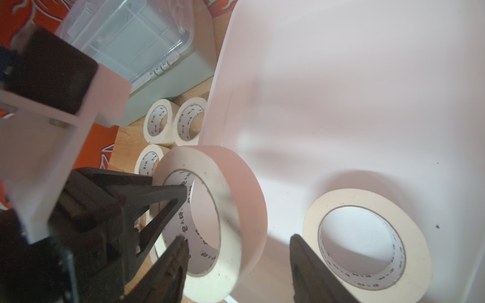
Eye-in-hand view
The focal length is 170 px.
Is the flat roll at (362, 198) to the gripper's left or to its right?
right
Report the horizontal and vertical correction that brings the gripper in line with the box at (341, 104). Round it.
right: 16 centimetres; up: 3 centimetres
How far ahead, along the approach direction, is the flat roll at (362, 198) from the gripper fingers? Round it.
9 centimetres
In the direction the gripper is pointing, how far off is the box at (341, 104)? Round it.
21 centimetres
